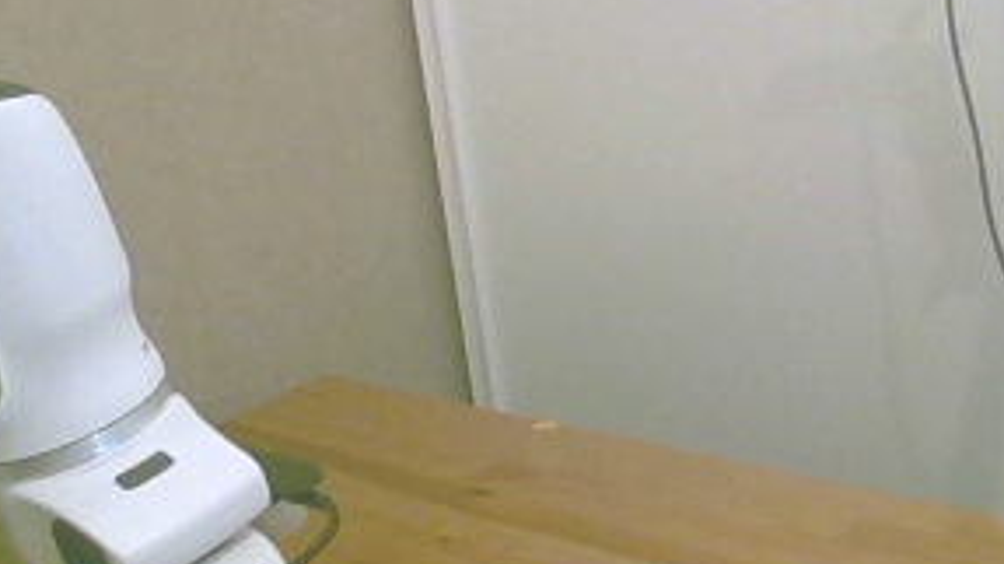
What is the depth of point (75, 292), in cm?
48.9
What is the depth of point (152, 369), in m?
0.524
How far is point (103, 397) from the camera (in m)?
0.501
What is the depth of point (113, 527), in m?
0.476
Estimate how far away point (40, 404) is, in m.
0.490
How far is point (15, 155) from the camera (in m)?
0.475
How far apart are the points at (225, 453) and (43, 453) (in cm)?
6.4
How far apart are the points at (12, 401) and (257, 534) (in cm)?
9.9
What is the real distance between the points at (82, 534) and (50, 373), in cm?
5.8
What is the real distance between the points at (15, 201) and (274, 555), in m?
0.156
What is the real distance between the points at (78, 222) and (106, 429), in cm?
7.6
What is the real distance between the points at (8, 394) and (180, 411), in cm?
7.0
